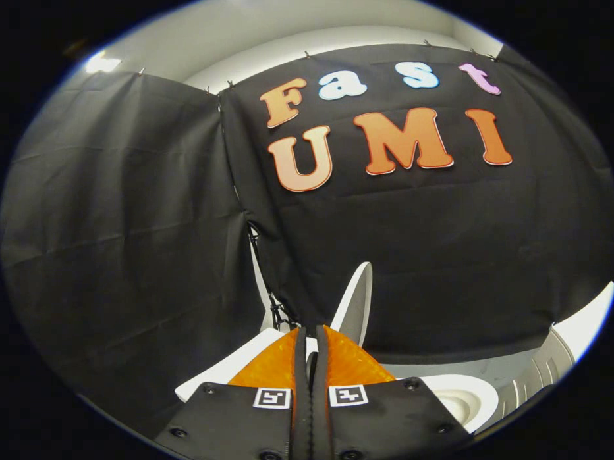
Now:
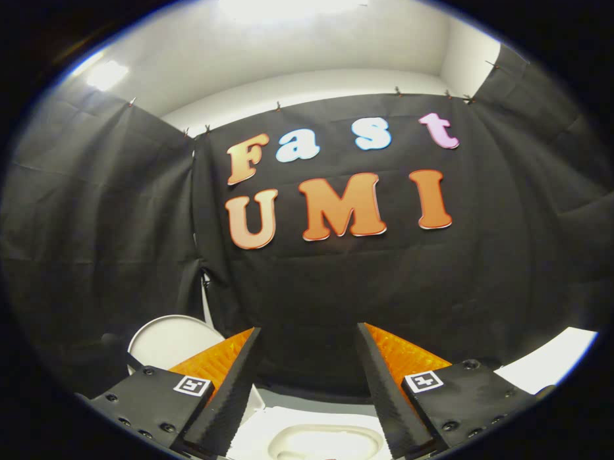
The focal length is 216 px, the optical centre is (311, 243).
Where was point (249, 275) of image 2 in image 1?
[304, 221]
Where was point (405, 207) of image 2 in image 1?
[467, 142]
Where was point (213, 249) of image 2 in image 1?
[259, 199]
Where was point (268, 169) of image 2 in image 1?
[312, 109]
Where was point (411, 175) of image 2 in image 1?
[467, 112]
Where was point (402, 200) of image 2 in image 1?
[463, 135]
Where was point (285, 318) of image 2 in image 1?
[351, 266]
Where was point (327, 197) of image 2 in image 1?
[387, 129]
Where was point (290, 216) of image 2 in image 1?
[346, 153]
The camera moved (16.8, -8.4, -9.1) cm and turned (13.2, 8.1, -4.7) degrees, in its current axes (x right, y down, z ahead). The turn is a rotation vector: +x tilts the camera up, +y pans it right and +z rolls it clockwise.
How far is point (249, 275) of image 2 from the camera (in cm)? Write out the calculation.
Match in image 1: (304, 221)
Lens distortion: too large to triangulate
Depth by eye ≈ 118.6 cm
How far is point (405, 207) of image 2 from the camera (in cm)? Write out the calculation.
Match in image 1: (467, 142)
Lens distortion: too large to triangulate
Depth by eye ≈ 90.9 cm
